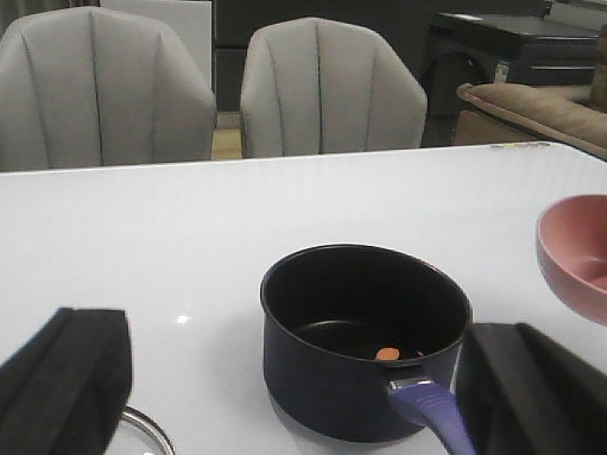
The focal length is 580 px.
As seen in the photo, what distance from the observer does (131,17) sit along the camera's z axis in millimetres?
1327

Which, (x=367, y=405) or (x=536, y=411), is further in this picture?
(x=367, y=405)

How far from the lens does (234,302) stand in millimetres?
604

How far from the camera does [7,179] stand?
2.734ft

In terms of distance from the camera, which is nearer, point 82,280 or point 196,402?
point 196,402

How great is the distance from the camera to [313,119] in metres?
1.466

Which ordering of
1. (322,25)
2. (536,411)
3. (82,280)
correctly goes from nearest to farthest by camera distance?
1. (536,411)
2. (82,280)
3. (322,25)

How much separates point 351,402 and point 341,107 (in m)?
1.136

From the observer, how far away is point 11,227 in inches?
28.06

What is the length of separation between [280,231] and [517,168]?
0.504 metres

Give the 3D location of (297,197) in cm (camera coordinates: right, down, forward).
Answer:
(-0.9, -4.4, 85.3)

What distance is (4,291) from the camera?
1.954 feet

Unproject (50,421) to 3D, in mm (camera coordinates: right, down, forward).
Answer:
(-33, 25, 77)

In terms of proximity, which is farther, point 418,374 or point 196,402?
point 196,402

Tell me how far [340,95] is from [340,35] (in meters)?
0.148

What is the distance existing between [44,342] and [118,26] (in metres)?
1.353

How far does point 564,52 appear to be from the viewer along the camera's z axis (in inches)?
80.00

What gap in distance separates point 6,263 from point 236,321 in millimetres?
274

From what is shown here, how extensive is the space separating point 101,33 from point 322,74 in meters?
0.525

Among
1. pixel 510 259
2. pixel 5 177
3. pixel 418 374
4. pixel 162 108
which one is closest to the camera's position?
pixel 418 374

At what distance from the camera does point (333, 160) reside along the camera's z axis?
99.9 centimetres

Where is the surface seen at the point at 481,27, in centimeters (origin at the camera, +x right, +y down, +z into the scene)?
(66.1, -74.0, 216.6)

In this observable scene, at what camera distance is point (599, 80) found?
1974 millimetres
